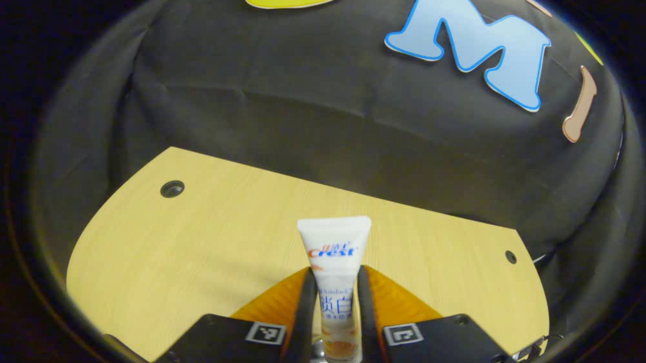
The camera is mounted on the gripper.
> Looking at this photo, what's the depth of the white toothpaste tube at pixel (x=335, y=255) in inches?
4.7
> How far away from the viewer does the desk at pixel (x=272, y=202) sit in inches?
16.4
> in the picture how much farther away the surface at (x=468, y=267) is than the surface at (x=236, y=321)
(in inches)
11.1
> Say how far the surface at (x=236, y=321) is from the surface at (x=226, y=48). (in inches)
23.9
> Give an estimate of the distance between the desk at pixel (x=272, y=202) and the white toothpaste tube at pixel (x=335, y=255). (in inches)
12.5
